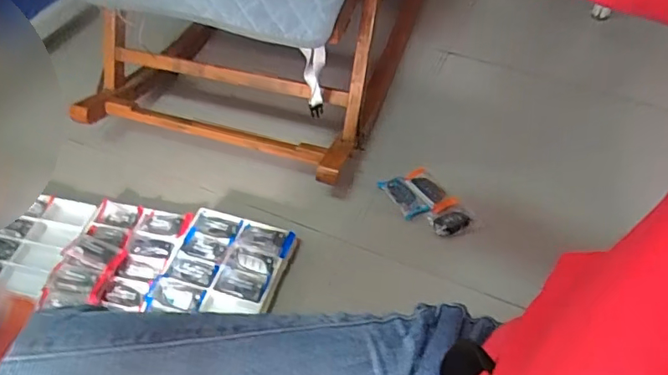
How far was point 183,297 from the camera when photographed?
78.2 centimetres

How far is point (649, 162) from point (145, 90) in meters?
0.961

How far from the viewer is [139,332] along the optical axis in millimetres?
341

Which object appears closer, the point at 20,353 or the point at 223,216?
the point at 20,353

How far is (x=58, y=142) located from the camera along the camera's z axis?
1.019 m

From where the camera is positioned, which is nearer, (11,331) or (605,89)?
(11,331)

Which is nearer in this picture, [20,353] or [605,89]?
[20,353]

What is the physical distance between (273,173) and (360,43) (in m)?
0.292

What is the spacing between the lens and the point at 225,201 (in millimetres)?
919

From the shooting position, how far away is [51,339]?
32.3cm

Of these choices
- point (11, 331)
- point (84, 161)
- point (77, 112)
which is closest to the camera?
point (11, 331)

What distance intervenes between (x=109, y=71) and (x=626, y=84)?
0.956m

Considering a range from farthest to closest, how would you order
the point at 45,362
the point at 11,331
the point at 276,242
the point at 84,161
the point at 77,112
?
1. the point at 84,161
2. the point at 77,112
3. the point at 276,242
4. the point at 45,362
5. the point at 11,331

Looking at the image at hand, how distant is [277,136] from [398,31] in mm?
338

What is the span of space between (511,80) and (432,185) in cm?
26.8

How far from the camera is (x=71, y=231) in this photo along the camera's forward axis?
88.0 centimetres

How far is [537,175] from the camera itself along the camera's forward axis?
0.994 m

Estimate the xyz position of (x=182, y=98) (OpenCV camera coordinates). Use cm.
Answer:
(-30.7, -18.0, 106.4)

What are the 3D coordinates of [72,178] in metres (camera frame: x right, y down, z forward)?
(-0.483, -0.016, 0.971)

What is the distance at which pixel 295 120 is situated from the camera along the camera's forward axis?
1069 mm

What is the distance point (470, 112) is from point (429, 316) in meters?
0.687

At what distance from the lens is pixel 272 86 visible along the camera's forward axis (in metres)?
0.887

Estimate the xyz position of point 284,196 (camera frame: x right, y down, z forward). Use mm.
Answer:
(-90, 16, 947)
